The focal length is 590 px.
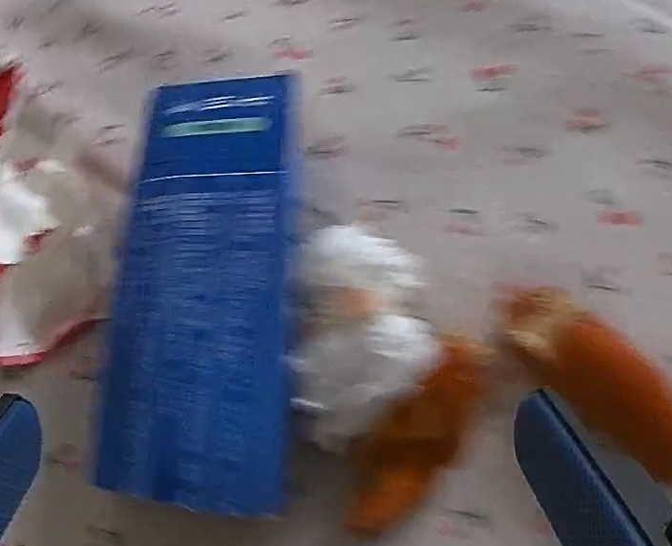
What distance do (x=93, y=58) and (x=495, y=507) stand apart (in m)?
0.270

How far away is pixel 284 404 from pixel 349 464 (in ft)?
0.134

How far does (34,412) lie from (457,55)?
0.216m

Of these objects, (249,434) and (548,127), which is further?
(548,127)

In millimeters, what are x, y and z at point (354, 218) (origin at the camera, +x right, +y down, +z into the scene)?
(7, -20, 214)

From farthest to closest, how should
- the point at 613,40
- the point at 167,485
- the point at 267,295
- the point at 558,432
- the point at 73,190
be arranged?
the point at 613,40 > the point at 73,190 > the point at 267,295 > the point at 167,485 > the point at 558,432

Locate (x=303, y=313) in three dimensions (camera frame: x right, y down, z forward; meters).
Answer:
(-0.009, 0.011, 0.166)

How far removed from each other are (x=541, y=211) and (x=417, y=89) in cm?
7.4

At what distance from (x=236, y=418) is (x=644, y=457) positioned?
124 mm

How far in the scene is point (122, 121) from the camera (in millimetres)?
246

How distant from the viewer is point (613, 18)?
23.6 cm

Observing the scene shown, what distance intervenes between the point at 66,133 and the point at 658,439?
0.876 feet

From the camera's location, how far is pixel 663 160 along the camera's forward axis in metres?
0.208

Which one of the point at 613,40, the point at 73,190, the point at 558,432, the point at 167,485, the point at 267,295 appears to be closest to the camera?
the point at 558,432

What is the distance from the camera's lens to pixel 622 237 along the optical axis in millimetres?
198

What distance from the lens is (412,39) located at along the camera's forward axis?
25.0 centimetres

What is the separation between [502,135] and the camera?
8.75 inches

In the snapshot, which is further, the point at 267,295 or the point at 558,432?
the point at 267,295

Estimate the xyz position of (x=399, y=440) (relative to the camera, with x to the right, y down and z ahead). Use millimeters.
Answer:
(19, 48, 166)

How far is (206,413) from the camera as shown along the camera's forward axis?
150 millimetres

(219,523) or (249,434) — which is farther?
(219,523)

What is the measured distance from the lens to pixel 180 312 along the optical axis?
163 millimetres

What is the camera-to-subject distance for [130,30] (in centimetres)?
27.1
